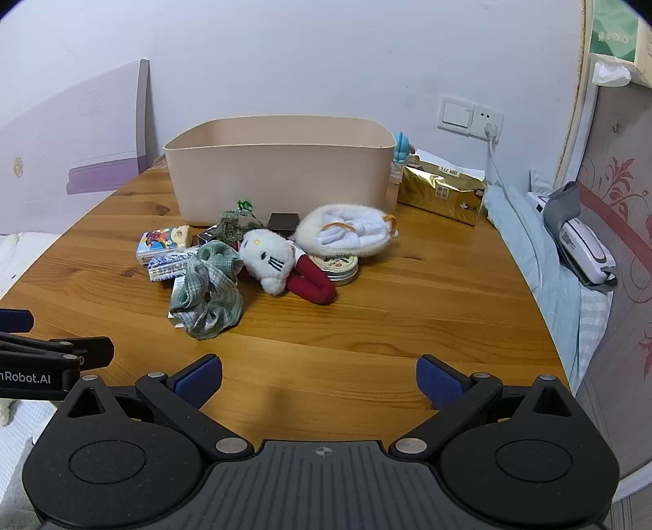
Is the spot at (546, 343) more than 20 cm from where the picture was taken?
yes
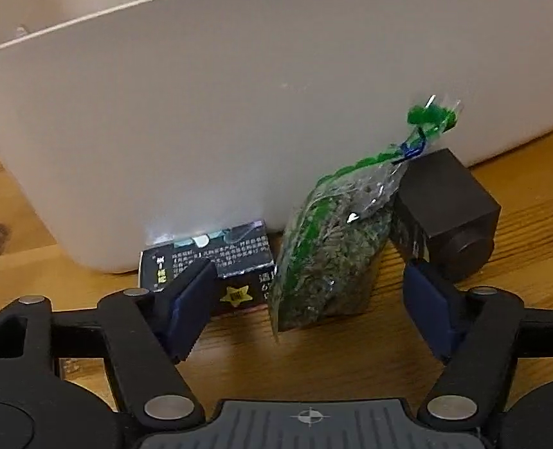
Is the spot at (438, 127) more than 30 cm from where the picture was taken?
no
